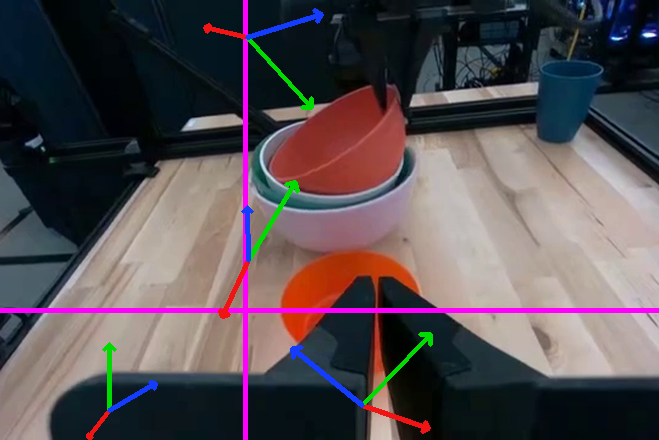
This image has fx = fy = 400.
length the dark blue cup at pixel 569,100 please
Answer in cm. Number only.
12.0
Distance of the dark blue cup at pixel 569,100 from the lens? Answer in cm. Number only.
54.9
